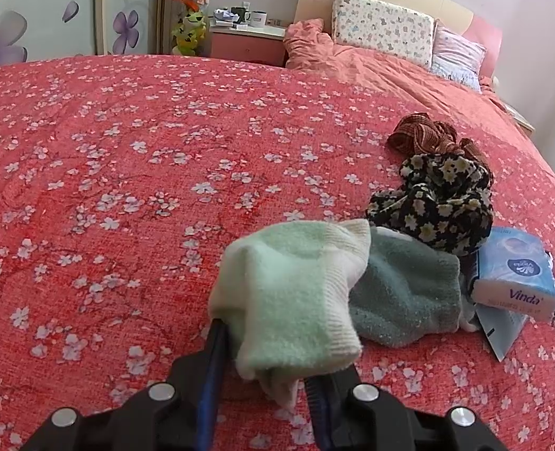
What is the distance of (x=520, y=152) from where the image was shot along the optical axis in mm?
397

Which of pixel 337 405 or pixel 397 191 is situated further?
pixel 397 191

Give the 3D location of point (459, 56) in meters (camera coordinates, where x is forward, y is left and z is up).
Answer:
(1.701, -1.205, 1.142)

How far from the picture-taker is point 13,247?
128 mm

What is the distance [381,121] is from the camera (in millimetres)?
310

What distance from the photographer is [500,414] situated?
11.6 centimetres

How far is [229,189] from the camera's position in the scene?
0.188m

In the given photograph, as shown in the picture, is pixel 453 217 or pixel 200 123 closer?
pixel 453 217

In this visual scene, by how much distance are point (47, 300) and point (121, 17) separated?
5.636ft

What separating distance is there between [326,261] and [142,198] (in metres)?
0.116

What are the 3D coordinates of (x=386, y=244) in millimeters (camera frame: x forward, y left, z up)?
(147, -51, -8)

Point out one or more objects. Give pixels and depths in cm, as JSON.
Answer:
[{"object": "pale green sock", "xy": [292, 296], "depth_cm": 8.8}, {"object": "red bedspread", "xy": [54, 201], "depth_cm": 15.6}, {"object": "teal sock", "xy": [409, 296], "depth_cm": 13.6}]

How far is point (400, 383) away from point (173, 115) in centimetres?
23.9

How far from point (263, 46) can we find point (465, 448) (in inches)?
75.28

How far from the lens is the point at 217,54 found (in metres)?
1.699

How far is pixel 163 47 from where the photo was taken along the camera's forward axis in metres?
1.906

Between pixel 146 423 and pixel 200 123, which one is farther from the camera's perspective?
pixel 200 123

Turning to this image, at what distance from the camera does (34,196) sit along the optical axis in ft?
0.509
